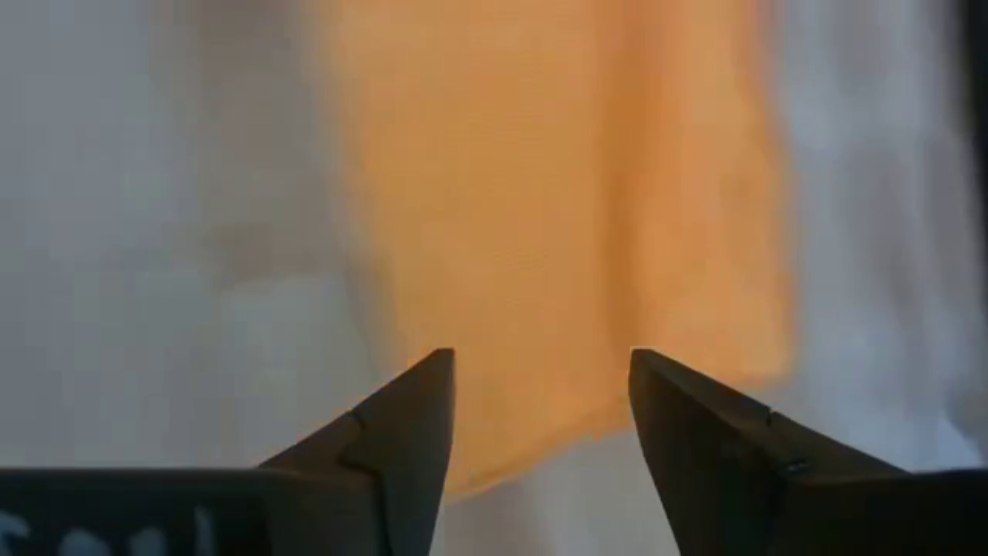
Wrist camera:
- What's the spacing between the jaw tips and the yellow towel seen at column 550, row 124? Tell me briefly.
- The yellow towel lies roughly 11.4 cm from the fingertips.
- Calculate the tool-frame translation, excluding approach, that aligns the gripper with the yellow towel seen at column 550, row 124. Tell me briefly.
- Go 1.0 cm right and 4.5 cm up.
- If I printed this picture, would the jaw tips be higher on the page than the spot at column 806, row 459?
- Yes.
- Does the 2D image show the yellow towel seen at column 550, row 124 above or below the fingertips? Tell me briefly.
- The yellow towel seen at column 550, row 124 appears above the fingertips in the 2D image.
